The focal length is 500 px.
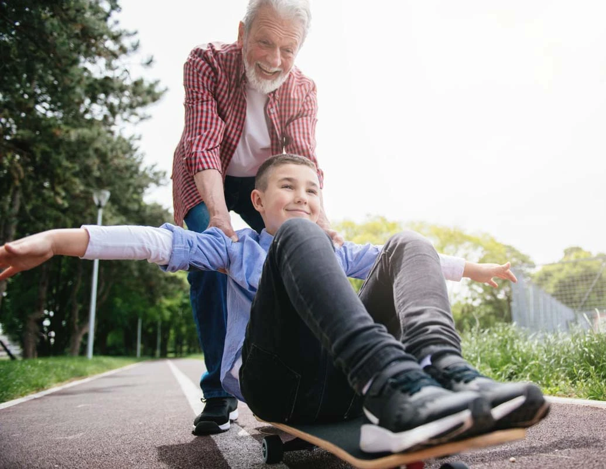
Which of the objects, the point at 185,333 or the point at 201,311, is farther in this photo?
the point at 185,333

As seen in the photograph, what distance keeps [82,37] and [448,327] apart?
1111cm

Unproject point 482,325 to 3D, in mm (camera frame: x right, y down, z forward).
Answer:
(3018, 1529, 8461)

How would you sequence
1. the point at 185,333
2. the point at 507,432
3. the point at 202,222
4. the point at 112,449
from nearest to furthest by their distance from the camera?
the point at 507,432 < the point at 112,449 < the point at 202,222 < the point at 185,333

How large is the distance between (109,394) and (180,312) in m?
40.1

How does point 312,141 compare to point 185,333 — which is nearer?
point 312,141

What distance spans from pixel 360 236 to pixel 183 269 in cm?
3329

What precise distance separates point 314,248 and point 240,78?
74.4 inches

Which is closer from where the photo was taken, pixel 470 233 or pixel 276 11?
pixel 276 11

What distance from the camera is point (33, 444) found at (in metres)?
2.72

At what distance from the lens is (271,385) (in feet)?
5.91

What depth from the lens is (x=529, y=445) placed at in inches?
90.3

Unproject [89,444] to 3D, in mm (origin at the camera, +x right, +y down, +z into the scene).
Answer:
(-1149, 1128, 2717)

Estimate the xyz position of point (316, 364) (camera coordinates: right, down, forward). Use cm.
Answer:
(5, 47, 181)

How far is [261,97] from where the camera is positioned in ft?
10.7

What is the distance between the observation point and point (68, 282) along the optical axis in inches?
1073

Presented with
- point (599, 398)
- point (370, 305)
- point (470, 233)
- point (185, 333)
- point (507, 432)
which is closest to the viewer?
point (507, 432)

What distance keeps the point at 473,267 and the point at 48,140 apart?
11.3m

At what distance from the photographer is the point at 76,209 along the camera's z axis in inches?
669

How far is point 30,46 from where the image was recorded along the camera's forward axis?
31.9 feet

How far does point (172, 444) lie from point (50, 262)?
2266 cm

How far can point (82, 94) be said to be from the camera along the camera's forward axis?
1108 cm

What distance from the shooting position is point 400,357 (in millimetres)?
1377
